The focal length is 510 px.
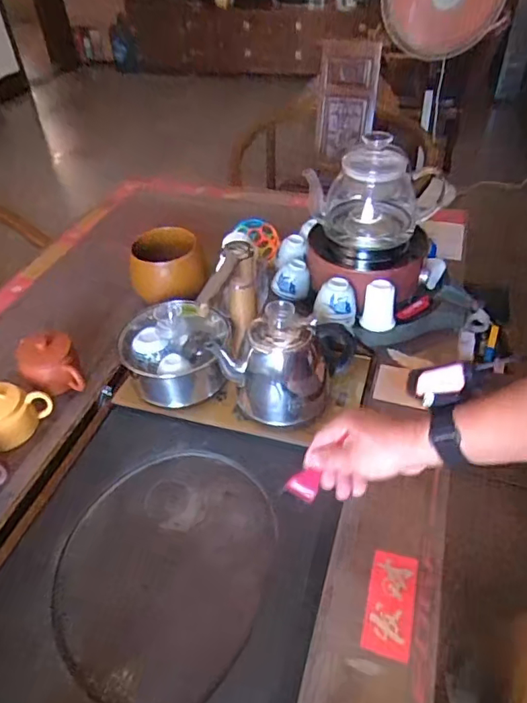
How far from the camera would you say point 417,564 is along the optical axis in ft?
1.834

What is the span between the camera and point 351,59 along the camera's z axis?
1.798 metres

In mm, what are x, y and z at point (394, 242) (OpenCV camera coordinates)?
(211, -174, 825)

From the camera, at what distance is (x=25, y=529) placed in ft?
2.120

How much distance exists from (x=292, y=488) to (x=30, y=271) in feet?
2.512

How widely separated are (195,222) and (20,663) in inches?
43.33

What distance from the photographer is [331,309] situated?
2.594ft

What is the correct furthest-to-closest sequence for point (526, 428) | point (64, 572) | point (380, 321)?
point (380, 321) → point (64, 572) → point (526, 428)

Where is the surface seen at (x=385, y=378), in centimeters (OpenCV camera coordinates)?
(18.8, 4.1, 79.2)

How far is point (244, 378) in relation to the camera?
72.8cm

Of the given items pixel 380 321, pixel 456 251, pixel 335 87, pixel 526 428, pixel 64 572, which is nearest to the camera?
pixel 526 428

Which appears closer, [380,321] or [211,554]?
[211,554]

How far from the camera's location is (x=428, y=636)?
1.672ft

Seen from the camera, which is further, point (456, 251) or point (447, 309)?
point (456, 251)

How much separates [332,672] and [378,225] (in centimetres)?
60.5

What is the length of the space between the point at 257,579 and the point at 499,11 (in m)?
2.709

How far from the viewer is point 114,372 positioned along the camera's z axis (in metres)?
0.839

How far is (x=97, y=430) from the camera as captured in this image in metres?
0.771

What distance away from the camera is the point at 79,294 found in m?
1.018

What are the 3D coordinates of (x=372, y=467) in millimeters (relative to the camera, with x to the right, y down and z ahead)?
(107, 115, 508)

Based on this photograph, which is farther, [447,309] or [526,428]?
[447,309]

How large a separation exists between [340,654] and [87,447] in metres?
0.442

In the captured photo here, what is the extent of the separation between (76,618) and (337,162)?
2.019 meters
